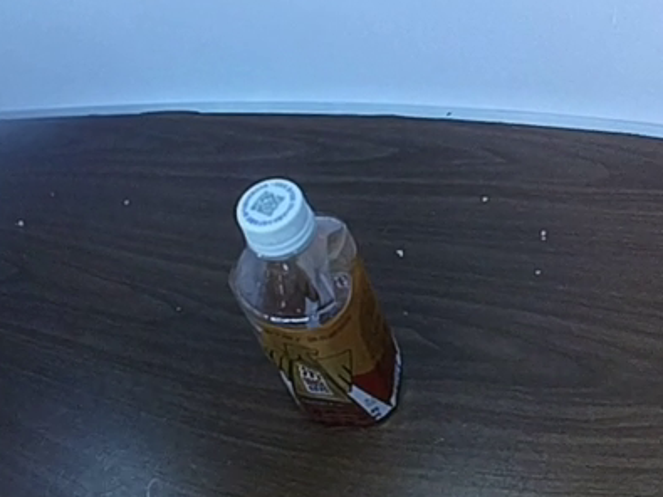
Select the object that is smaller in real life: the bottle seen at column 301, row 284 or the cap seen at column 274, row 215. The cap.
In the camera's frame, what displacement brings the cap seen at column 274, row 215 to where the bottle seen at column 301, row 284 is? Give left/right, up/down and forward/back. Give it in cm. 0.9 centimetres right, 2.9 centimetres down, 1.9 centimetres forward.
